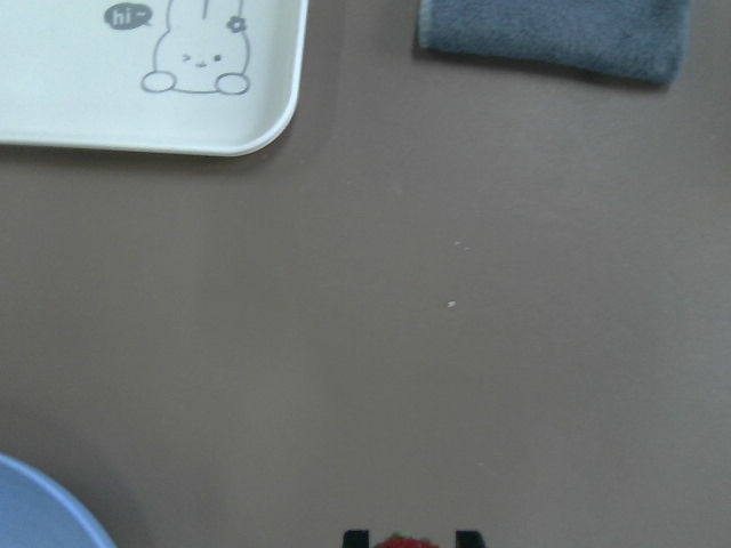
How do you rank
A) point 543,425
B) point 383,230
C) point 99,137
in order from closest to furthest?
point 543,425
point 383,230
point 99,137

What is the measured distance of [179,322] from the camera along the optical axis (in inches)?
10.22

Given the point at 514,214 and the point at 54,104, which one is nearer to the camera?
the point at 514,214

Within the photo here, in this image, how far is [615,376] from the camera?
0.761 ft

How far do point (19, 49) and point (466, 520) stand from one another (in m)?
0.34

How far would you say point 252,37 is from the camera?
0.897 ft

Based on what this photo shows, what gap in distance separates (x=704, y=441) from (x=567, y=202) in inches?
4.64

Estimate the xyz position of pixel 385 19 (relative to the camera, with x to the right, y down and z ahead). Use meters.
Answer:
(0.009, -0.128, 0.267)

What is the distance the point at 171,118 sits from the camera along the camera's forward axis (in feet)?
0.89

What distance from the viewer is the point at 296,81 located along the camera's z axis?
0.26 m

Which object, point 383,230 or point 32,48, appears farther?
point 32,48

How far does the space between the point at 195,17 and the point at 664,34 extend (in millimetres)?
232

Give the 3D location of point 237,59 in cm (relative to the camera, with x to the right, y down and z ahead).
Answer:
(-6.7, -11.0, 27.3)

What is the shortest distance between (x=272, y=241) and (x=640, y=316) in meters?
0.17

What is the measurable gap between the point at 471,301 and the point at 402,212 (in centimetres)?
5.3

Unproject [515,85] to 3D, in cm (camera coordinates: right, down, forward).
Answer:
(7.2, -9.1, 25.6)

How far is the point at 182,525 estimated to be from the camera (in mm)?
241

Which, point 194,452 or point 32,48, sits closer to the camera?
point 194,452

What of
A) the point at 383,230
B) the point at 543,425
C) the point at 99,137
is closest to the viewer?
the point at 543,425

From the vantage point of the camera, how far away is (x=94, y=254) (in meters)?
0.27

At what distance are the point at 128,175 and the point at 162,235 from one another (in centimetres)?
3.9

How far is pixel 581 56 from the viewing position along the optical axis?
0.25 m

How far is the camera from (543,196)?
0.25 m
